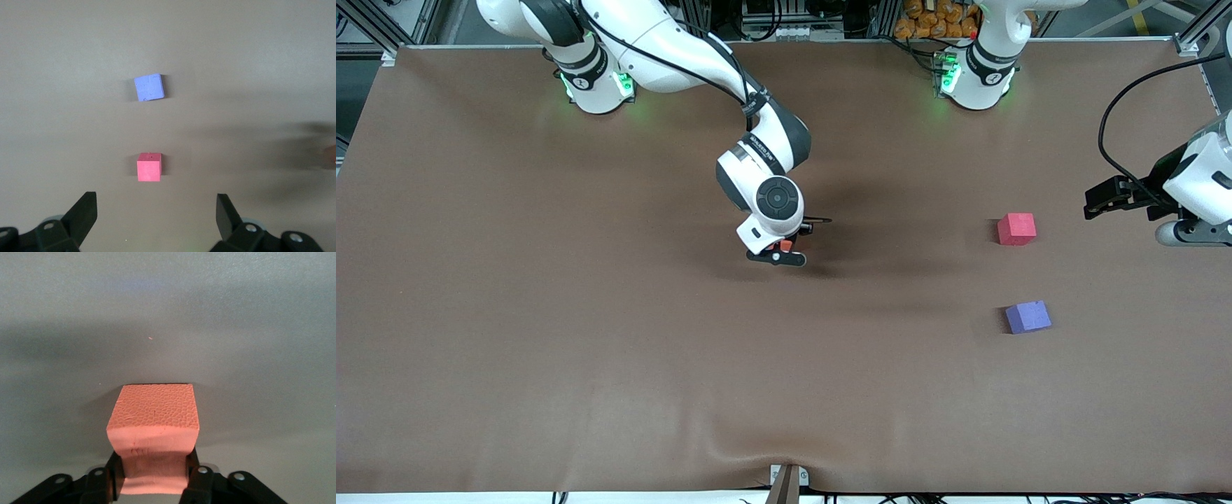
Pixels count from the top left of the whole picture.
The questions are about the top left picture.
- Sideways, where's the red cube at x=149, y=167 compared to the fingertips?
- 44 mm to the left
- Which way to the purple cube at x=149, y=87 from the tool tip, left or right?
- Left
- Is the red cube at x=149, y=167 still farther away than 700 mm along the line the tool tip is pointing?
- No
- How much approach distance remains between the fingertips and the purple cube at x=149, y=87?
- About 343 mm
